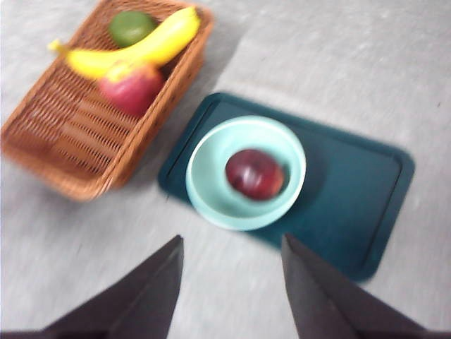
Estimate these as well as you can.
- Along the gripper's pointing direction, would the dark tray located at <343, 213> lie beyond a 500 millimeters advance?
- No
- How far would the fingers have to move in a straight line to touch the bowl located at <213, 197>? Give it in mm. Reply in plain English.
- 222 millimeters in a straight line.
- Check which is nearer my gripper tips — the basket located at <85, 147> or the plum located at <254, 173>. Reply in plain English.
- Should be the plum.
- Left or right of the gripper: the dark tray located at <343, 213>? Reply in plain English.
- Right!
